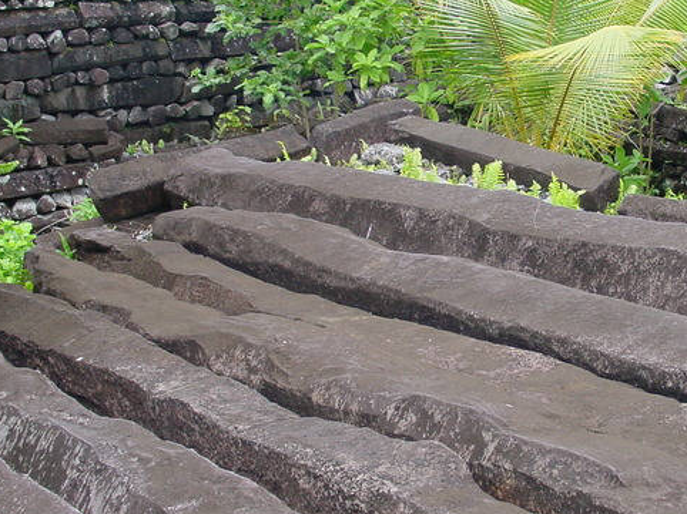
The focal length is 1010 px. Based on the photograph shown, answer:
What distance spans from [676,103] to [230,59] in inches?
157

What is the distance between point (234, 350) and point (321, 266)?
0.70 m

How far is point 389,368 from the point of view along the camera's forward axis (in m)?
2.81

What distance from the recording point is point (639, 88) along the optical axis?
667 cm

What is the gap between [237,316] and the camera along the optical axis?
11.1 ft

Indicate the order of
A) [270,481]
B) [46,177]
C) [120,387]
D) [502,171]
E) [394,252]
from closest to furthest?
1. [270,481]
2. [120,387]
3. [394,252]
4. [502,171]
5. [46,177]

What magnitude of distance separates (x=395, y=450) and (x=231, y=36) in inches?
246

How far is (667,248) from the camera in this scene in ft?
10.6

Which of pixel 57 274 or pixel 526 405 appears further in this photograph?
pixel 57 274

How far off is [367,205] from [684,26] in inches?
135

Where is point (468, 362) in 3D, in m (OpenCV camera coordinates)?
(0.36, 0.30, 2.87)

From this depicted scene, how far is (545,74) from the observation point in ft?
21.5

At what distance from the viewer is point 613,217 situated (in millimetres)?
3626

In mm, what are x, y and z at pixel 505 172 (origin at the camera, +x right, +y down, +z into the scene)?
(861, -448, 5350)

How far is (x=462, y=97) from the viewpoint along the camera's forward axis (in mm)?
7300

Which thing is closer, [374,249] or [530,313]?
[530,313]

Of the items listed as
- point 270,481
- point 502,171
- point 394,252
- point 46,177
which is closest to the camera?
point 270,481

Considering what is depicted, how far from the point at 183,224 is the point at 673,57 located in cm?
421

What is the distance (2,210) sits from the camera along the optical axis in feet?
27.1

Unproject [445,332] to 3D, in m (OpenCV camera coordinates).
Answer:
(0.32, 0.23, 3.13)

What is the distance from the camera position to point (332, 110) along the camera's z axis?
8.57 m

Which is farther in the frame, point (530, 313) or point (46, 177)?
point (46, 177)

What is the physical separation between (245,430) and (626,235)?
1.58 meters
